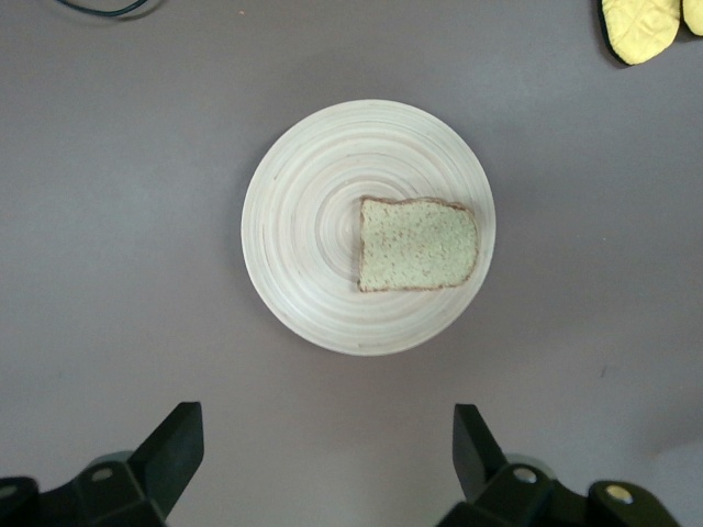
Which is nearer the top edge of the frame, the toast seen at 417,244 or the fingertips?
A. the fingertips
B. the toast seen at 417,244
B
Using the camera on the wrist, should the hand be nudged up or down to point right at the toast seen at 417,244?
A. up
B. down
A
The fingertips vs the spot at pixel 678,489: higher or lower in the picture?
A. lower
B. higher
B
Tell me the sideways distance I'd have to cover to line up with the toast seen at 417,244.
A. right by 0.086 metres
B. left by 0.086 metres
A
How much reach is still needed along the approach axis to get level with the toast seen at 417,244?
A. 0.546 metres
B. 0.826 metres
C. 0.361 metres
C
